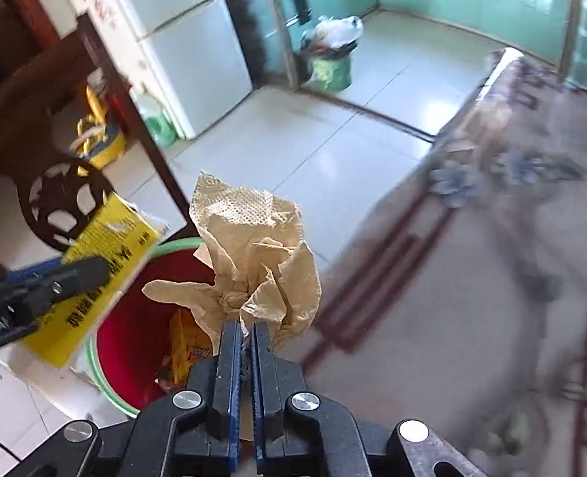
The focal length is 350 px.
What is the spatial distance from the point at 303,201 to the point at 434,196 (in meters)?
0.99

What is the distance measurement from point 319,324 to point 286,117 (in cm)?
148.9

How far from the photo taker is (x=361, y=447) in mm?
64

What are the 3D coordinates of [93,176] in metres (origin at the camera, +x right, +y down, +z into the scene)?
(-0.327, -0.104, 0.501)

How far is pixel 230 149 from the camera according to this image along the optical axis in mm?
1547

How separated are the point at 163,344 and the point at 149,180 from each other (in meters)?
1.20

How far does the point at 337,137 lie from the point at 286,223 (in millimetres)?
1410

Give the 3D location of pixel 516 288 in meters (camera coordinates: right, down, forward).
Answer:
(0.200, 0.043, 0.261)

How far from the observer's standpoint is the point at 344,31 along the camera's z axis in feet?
4.68

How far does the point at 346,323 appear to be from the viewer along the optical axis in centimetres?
27.2

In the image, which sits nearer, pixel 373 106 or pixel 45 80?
pixel 45 80

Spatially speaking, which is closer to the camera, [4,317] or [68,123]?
[4,317]

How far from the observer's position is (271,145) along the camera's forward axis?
4.977 feet

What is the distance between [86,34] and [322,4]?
6.368 feet

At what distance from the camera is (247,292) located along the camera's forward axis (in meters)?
0.14

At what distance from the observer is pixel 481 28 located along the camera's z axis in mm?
1876

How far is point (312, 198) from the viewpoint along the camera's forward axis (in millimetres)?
1308

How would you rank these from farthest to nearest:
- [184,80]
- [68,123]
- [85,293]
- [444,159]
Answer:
[68,123]
[184,80]
[444,159]
[85,293]

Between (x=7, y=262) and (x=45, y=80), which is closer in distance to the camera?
(x=45, y=80)

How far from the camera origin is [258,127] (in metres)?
1.60

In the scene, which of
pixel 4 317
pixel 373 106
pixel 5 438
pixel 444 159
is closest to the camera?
pixel 4 317

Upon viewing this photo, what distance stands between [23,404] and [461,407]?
148.5 cm

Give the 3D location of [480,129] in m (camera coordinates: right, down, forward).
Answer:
(0.235, -0.131, 0.371)
